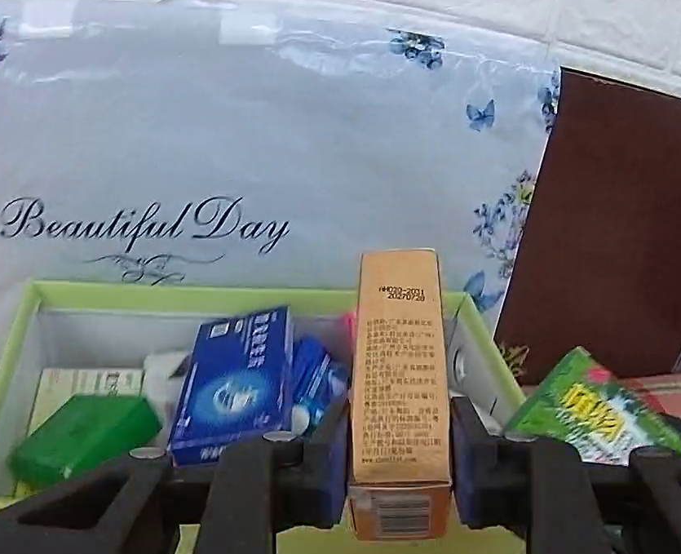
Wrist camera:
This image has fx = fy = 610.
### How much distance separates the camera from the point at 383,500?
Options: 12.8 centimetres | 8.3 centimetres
12.8 centimetres

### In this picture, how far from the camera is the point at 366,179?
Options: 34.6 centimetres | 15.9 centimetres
34.6 centimetres

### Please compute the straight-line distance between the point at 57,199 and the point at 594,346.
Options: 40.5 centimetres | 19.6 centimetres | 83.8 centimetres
40.5 centimetres

